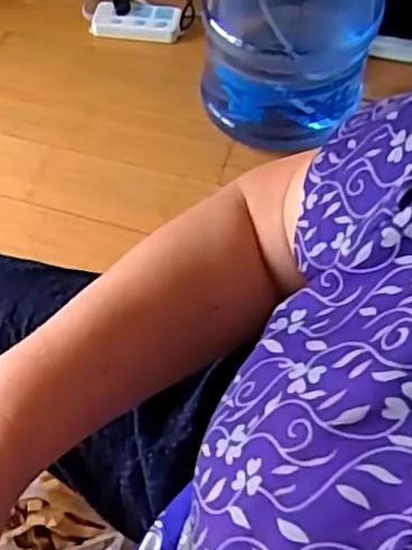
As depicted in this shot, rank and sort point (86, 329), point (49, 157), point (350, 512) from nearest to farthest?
point (350, 512), point (86, 329), point (49, 157)

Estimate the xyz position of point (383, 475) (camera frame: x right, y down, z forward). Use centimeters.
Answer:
(5.6, 6.4, 22.7)

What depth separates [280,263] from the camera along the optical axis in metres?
0.375

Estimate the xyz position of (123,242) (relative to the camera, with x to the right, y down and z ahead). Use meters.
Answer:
(-0.132, -0.052, 1.067)

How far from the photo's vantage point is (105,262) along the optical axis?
105.6 cm

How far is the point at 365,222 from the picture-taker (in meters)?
0.290

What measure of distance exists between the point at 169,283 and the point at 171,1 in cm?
114.3

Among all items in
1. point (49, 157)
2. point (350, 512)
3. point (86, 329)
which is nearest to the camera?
point (350, 512)

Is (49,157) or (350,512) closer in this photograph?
(350,512)

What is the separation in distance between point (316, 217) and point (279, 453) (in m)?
0.119

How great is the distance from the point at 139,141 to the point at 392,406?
3.218ft

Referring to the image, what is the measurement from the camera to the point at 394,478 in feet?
0.737

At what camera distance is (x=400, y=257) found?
26.1 centimetres

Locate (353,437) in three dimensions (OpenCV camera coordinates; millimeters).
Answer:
(49, 54, 236)

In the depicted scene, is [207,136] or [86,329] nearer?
[86,329]

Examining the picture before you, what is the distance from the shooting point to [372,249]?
0.267m

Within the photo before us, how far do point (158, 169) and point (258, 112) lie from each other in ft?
0.623

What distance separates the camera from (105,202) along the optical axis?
1.090m

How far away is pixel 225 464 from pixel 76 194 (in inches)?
34.39

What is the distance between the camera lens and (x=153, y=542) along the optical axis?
1.351ft

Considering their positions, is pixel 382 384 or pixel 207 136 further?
pixel 207 136

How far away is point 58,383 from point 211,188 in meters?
0.830

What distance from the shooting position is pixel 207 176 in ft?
3.664
